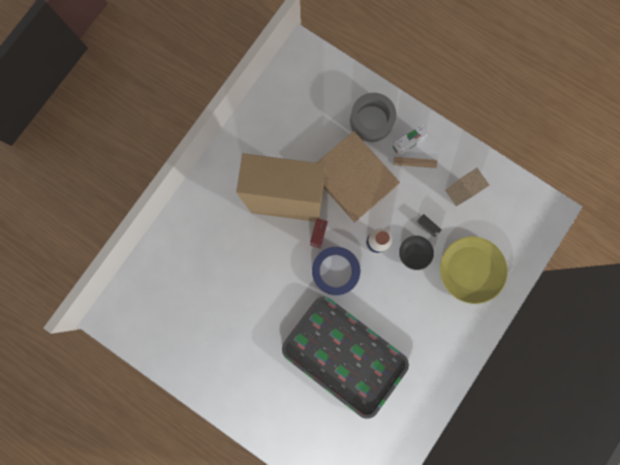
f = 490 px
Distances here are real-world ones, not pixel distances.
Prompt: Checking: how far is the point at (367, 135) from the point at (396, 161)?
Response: 10.0 centimetres

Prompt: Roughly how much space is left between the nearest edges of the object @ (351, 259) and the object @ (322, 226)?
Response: 0.7 centimetres

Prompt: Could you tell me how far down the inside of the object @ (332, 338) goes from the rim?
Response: 2.5 centimetres

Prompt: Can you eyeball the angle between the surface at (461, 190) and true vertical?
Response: 1 deg

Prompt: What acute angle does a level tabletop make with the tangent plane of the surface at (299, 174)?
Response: 0 deg

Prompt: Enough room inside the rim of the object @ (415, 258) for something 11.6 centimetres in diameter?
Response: no

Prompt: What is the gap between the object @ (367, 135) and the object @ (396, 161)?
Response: 5.3 centimetres

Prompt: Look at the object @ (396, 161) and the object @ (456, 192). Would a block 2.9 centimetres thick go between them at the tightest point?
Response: yes

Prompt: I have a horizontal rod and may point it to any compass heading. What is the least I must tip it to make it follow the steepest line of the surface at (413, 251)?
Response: 0 deg

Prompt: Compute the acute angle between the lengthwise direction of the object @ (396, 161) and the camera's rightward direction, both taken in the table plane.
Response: 4 deg

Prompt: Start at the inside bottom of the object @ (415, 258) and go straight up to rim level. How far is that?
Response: 2.2 centimetres

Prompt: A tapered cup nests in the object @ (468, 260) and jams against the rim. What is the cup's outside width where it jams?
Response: 15.3 centimetres

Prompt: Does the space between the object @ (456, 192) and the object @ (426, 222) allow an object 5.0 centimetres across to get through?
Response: yes

